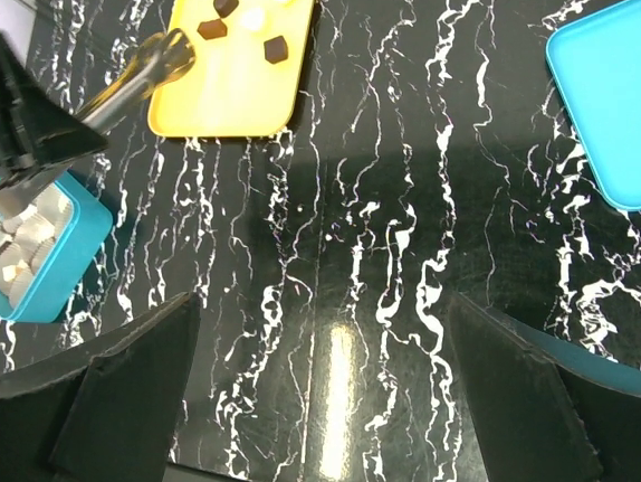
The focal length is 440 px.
As for pixel (53, 44) and pixel (446, 275), the farther away is pixel (53, 44).
Of the two, pixel (470, 159) and pixel (216, 117), the one nearest the camera is pixel (470, 159).
The camera sees pixel (302, 123) at a depth of 0.510 meters.
Pixel (109, 277) sits 0.583 meters from the camera.
